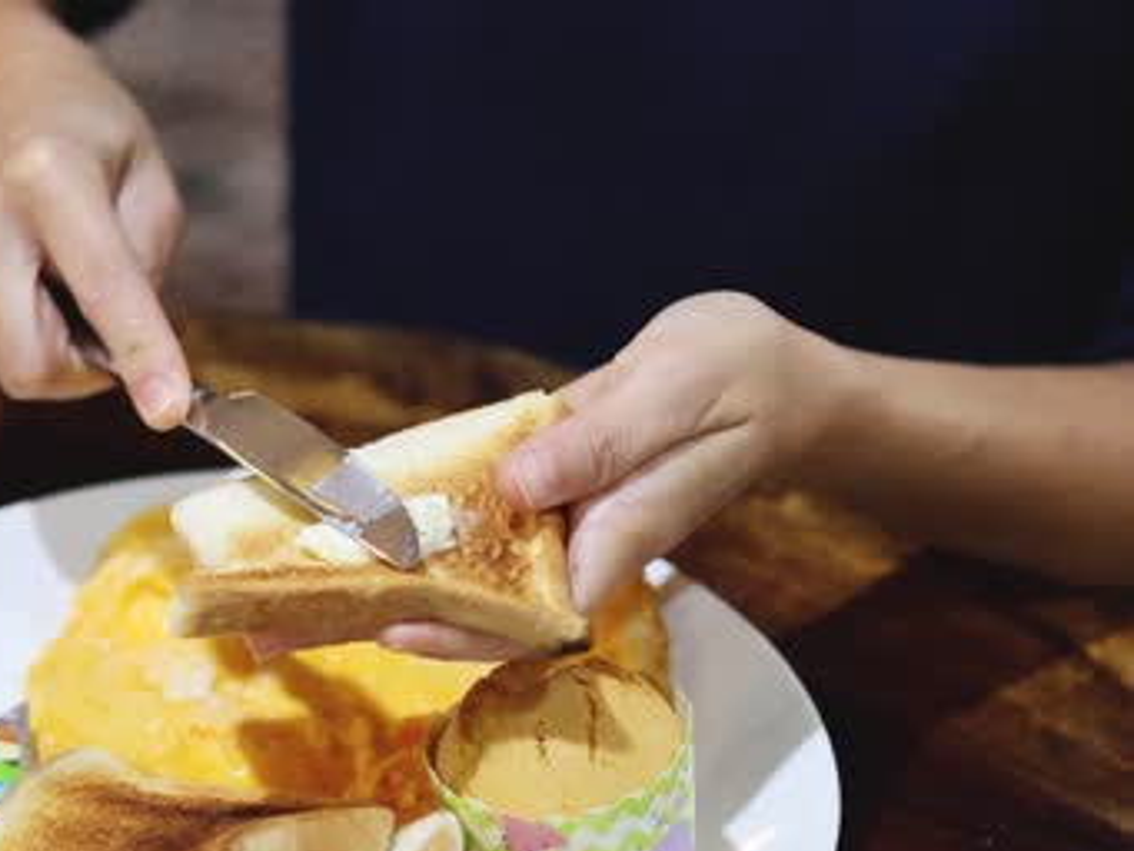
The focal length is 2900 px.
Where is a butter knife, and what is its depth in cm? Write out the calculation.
Location: (281, 453)
Edge pixels: (44, 284), (420, 553)
Size in the image = √((420 − 44)² + (553 − 284)²) = 462 px
True size ≈ 12.4 cm
Depth = focal length × true size ÷ size in the image = 2900 × 12.4 ÷ 462 = 77.8 cm
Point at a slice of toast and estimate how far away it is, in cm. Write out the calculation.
Location: (370, 590)
Edge pixels: (177, 586), (563, 520)
Size in the image = √((563 − 177)² + (586 − 520)²) = 392 px
True size ≈ 10.1 cm
Depth = focal length × true size ÷ size in the image = 2900 × 10.1 ÷ 392 = 74.7 cm
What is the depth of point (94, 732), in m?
0.81
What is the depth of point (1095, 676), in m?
0.87
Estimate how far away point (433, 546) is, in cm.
75.5
